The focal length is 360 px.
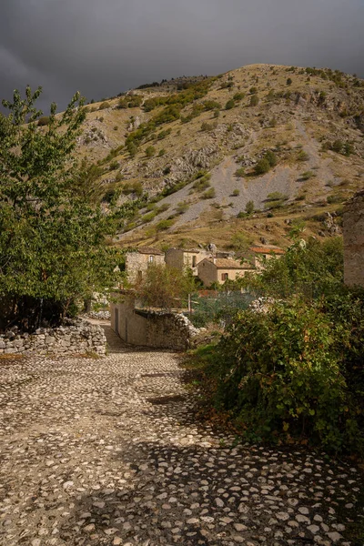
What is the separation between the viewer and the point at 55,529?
3.96 metres

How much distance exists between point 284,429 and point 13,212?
14.1 metres

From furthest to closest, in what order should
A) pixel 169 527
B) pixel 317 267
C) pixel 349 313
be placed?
pixel 317 267 > pixel 349 313 > pixel 169 527

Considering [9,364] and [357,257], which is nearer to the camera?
[9,364]

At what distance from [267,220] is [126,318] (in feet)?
166

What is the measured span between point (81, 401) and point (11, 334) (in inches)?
356

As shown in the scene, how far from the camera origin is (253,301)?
804 inches

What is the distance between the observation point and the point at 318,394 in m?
5.93

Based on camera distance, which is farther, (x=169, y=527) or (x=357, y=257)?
(x=357, y=257)

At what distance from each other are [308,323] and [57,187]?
13631 millimetres

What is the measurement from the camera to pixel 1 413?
7.98m

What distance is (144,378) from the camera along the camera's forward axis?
495 inches

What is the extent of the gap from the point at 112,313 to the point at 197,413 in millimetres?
31197

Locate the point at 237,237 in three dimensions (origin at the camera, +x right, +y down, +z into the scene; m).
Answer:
(9.84, -6.42, 65.12)

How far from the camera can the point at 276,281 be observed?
566 inches

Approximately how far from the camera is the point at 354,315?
272 inches

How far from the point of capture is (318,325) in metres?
6.41

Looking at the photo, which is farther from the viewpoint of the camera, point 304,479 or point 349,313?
point 349,313

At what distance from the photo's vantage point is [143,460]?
5.56 m

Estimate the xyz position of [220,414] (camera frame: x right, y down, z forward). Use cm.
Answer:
(79, 290, 747)

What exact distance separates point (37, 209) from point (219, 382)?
509 inches

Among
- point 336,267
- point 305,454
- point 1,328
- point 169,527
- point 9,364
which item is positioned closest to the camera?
point 169,527

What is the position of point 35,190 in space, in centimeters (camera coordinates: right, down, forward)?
(-651, -367, 1623)
